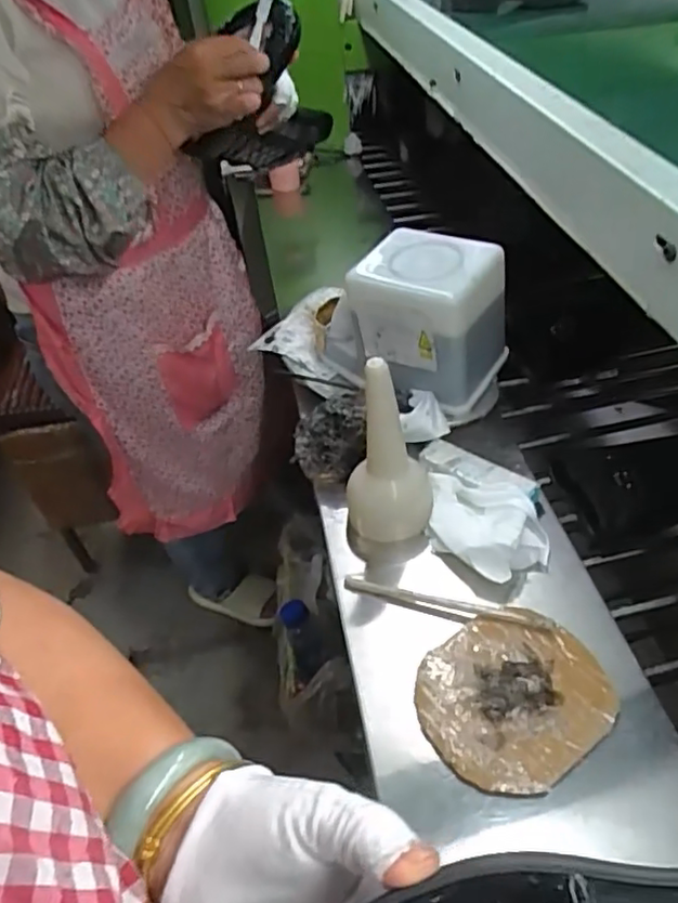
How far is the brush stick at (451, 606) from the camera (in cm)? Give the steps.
Opposite edges: (345, 587), (558, 628)
Actual span ≈ 20.1 cm
Span in pixels = √((558 - 345)² + (628 - 587)²) = 217 px
Focal length ≈ 660 px
Depth = focal length × actual span / span in pixels = 660 × 20.1 / 217 = 61.1 cm
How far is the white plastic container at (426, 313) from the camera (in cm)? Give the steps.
Opposite edges: (455, 236), (455, 424)
Actual span ≈ 22.5 cm
Span in pixels = 424 - 236 = 188 px
Depth = focal length × actual span / span in pixels = 660 × 22.5 / 188 = 79.0 cm
